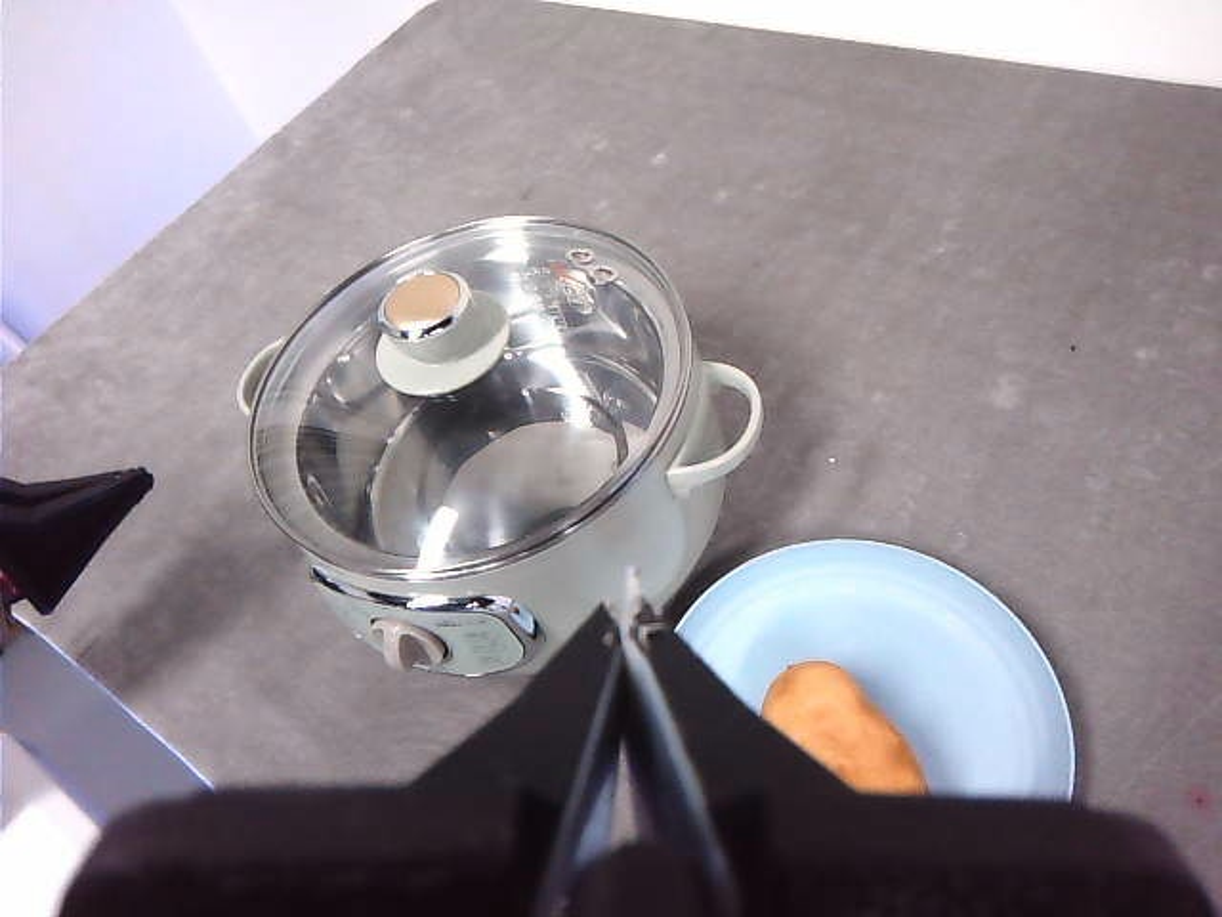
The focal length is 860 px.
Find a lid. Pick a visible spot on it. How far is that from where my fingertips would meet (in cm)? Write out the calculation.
Where the fingertips would meet: at (625, 622), depth ≈ 13.4 cm
Lid: at (464, 459), depth ≈ 57.3 cm
Ahead = object depth − fingertip depth = 57.3 − 13.4 = 43.9 cm
Right of the fingertips ≈ -10.7 cm
Down from the fingertips ≈ -2.3 cm
Total distance = √(ahead² + right² + down²) = √(43.9² + (-10.7)² + (-2.3)²) = 45.2 cm
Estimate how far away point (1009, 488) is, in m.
0.499
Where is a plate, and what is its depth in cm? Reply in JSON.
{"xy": [944, 658], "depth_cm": 44.6}
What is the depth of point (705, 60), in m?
0.823
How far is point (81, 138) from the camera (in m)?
1.342
